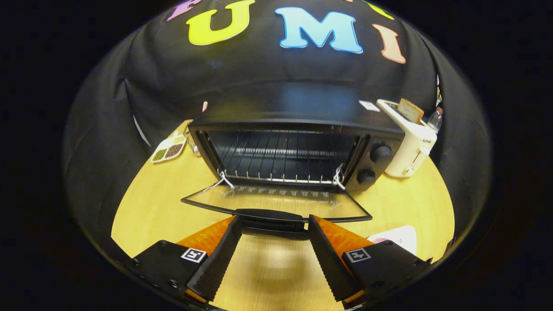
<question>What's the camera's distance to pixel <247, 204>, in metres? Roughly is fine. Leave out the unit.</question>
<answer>0.27</answer>
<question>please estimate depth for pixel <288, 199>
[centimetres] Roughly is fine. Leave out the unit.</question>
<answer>28</answer>
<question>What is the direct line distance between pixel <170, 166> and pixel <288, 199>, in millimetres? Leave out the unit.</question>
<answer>393</answer>
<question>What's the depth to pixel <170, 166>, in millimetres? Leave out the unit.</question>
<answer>380</answer>
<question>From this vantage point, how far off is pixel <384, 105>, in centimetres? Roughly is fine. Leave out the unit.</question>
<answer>31</answer>
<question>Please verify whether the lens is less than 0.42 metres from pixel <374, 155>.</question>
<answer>yes</answer>
